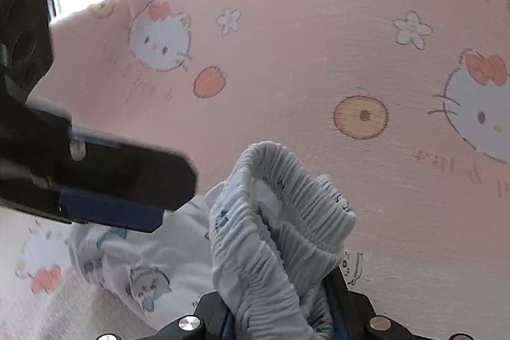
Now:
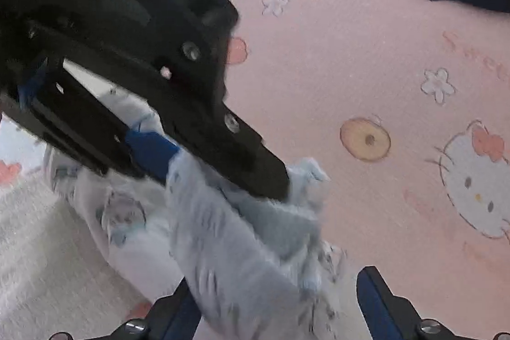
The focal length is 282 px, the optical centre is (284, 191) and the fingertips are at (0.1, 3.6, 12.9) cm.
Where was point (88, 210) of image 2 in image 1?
[119, 290]
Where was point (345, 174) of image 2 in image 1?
[350, 160]
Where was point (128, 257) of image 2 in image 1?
[161, 317]
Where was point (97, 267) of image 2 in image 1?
[141, 332]
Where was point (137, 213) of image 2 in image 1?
[160, 278]
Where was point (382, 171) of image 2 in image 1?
[387, 142]
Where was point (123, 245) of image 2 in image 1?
[153, 309]
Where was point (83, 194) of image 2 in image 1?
[111, 277]
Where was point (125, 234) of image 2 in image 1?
[152, 300]
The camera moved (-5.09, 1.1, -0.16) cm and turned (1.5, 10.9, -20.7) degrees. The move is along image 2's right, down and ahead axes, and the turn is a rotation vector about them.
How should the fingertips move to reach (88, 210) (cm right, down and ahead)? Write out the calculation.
In image 1: (119, 290)
Lens distortion: too large to triangulate
Depth by eye ~ 14.2 cm
Right of the camera ~ -12.0 cm
Down from the camera ~ 1.2 cm
From the fingertips = (right, down, depth) - fingertips = (-12.0, 1.2, 14.2) - (0.1, 3.6, 12.9) = (-12.1, -2.4, 1.3) cm
Would closing now pinch that exact spot? no
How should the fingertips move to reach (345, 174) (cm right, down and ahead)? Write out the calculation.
In image 1: (350, 160)
Lens distortion: small
Corrected for the turn = (350, 160) rotated by (-1.5, -10.9, 20.7) degrees = (301, 183)
Parallax in x = 301 - 345 = -44 px
Pixels from centre = 301 - 284 = 17 px
Depth = (focal length * move right - pixels from centre * move ahead) / parallax = (282 * (-5.09) - 17 * (-0.16)) / (-44) = (-1435.38 - (-2.72)) / (-44) = -1432.66 / (-44) = 32.6 cm
Right of the camera ~ 7.3 cm
Down from the camera ~ -2.0 cm
From the fingertips = (right, down, depth) - fingertips = (7.3, -2.0, 32.6) - (0.1, 3.6, 12.9) = (7.2, -5.6, 19.7) cm
Would closing now pinch that exact spot? no
